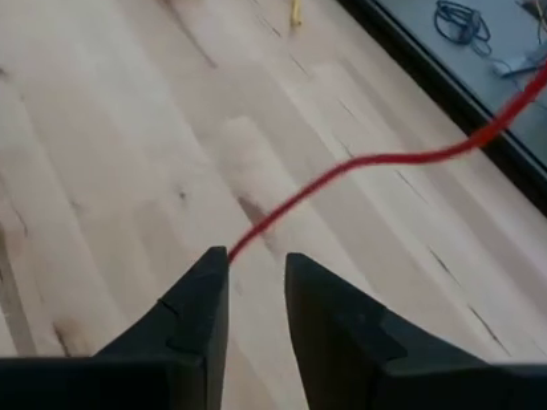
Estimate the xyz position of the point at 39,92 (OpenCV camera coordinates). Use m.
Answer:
(-0.139, -0.067, 0.239)

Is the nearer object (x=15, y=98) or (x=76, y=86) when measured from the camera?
(x=15, y=98)

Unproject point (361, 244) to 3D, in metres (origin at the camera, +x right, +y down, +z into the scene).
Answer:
(0.052, 0.024, 0.267)

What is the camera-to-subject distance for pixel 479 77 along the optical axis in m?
2.14

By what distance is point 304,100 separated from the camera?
325mm

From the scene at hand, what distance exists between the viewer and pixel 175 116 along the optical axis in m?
0.27

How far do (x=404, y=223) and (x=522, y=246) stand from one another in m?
0.10

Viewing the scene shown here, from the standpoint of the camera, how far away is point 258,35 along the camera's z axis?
351mm

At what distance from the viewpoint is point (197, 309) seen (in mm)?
72

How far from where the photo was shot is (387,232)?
0.919 ft

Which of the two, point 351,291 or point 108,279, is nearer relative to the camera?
point 351,291

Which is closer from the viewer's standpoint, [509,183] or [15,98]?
[15,98]

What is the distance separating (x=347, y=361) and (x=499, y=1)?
3.29 m

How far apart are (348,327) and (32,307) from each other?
0.16m

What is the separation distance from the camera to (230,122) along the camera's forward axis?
0.28 m

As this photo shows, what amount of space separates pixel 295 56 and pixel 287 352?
23.9 centimetres

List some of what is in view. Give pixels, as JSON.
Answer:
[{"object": "red cord", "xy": [375, 159]}]

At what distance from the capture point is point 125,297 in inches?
7.66
